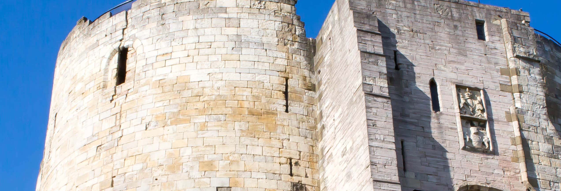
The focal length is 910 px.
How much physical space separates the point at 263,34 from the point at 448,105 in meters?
4.68

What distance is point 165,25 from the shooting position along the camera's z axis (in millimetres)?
20606

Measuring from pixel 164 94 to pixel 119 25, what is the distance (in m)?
2.75

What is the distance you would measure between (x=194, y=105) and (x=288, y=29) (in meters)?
3.05

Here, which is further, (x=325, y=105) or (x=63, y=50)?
(x=63, y=50)

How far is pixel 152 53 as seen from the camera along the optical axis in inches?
796

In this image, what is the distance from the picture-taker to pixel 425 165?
55.5 ft

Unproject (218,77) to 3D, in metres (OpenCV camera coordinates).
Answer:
(-1.32, -0.38, 19.50)

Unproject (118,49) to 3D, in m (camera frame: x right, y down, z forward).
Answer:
(-3.62, -1.03, 20.75)

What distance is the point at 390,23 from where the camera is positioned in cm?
1930

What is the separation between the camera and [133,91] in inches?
779

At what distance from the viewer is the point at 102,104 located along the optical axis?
20038 mm

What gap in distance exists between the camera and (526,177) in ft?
56.8

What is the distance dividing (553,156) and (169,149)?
25.4 feet

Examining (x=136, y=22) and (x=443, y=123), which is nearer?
(x=443, y=123)

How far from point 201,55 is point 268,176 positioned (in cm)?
336

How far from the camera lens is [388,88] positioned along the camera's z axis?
1780 centimetres

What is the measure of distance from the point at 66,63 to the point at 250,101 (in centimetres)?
562

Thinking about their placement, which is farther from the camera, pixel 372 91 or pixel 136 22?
pixel 136 22

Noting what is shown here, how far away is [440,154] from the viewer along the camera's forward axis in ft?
56.3

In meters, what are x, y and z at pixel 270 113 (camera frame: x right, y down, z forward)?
(-0.21, 0.38, 19.15)
